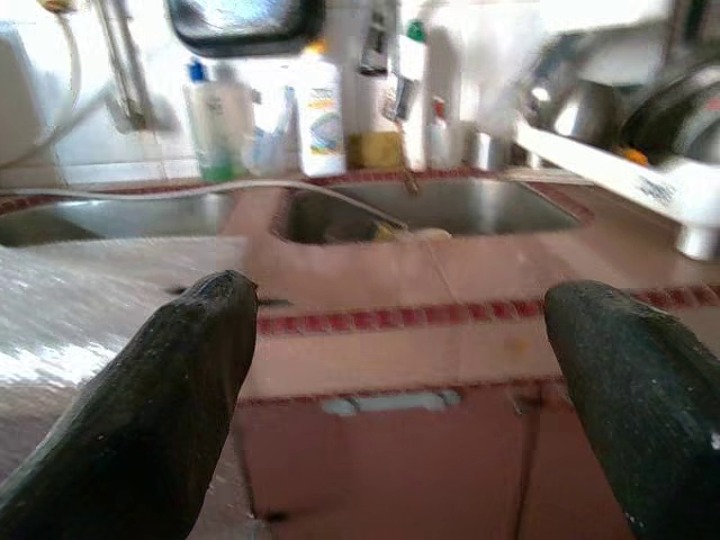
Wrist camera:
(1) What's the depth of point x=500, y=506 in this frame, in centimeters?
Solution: Point x=500, y=506 sits about 57.2 cm away.
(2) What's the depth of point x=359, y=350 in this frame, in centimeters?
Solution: Point x=359, y=350 sits about 37.5 cm away.
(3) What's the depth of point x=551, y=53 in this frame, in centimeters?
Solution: Point x=551, y=53 sits about 75.6 cm away.
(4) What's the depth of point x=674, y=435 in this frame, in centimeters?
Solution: Point x=674, y=435 sits about 6.0 cm away.
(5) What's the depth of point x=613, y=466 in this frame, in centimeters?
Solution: Point x=613, y=466 sits about 7.5 cm away.
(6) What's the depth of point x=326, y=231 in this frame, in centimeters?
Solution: Point x=326, y=231 sits about 79.2 cm away.
